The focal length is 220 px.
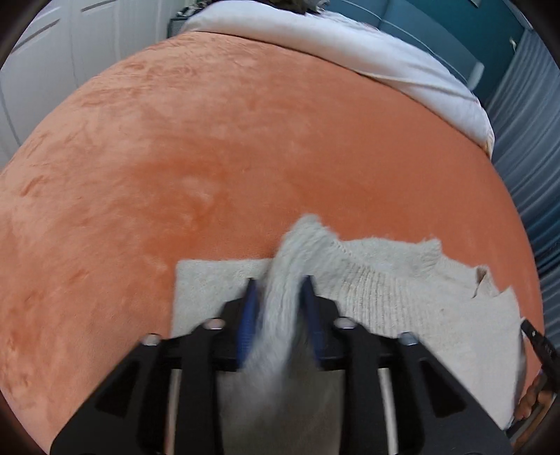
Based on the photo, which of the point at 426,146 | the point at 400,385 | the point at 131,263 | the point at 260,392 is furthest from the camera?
the point at 426,146

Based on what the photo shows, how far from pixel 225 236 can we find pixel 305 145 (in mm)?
150

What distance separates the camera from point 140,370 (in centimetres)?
4.9

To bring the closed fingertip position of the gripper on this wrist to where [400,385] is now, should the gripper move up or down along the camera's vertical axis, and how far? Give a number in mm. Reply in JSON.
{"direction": "down", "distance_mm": 18}

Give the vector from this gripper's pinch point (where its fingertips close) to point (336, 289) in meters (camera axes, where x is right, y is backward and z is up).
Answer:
(0.040, -0.010, -0.007)

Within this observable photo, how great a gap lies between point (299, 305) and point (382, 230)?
5.51 inches

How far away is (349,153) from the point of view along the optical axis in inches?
10.28

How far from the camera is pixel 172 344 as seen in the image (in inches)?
2.71

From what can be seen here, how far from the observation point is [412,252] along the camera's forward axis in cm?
17.2

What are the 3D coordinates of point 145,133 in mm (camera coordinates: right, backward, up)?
(-149, -191, 107)

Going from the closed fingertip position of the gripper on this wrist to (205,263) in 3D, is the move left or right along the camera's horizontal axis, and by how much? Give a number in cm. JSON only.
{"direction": "left", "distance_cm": 4.9}

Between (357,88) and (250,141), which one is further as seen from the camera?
(357,88)

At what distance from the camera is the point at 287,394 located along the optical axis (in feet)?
0.318

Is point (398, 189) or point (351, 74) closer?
point (398, 189)

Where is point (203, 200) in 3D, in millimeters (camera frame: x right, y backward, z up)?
(-63, -172, 24)

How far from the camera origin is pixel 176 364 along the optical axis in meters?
0.064

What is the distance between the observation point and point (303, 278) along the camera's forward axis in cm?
12.3

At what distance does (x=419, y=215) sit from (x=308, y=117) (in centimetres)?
20.6

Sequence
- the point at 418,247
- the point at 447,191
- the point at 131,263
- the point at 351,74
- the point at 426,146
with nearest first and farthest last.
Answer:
the point at 131,263, the point at 418,247, the point at 447,191, the point at 426,146, the point at 351,74

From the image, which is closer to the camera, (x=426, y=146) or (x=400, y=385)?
(x=400, y=385)

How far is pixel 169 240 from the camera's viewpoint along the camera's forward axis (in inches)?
5.84

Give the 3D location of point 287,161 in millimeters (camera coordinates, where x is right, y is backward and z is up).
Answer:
(9, -220, 71)

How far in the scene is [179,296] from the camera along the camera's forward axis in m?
0.123

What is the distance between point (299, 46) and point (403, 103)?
1.264 feet

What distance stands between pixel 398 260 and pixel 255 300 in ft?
0.431

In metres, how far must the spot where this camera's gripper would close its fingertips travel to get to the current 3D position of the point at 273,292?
0.014

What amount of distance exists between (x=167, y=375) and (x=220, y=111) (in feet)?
0.900
